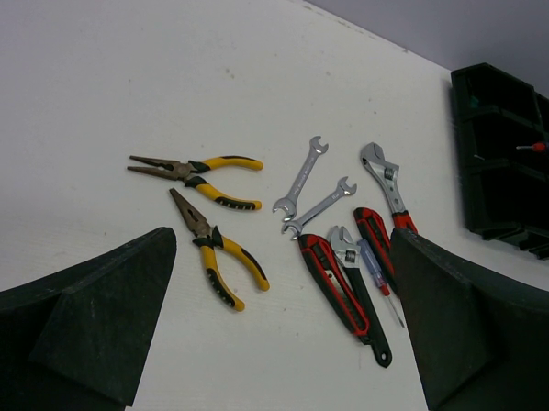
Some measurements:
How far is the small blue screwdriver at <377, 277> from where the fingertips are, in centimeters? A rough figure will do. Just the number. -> 38
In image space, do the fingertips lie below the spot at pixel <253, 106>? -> yes
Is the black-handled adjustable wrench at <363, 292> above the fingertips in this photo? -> no
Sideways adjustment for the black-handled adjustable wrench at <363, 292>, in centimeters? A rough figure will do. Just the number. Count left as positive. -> -9
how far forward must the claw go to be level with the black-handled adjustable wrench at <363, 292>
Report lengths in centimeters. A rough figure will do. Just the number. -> 12
